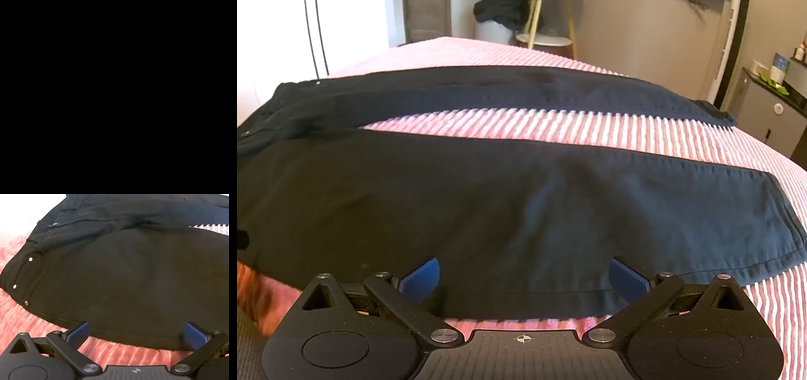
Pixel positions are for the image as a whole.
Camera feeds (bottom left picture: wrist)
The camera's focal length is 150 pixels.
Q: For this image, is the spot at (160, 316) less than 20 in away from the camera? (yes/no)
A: Yes.
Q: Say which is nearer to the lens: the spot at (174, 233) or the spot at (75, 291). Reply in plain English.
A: The spot at (75, 291), by the look of it.
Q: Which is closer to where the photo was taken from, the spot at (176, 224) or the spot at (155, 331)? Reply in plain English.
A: The spot at (155, 331) is closer.
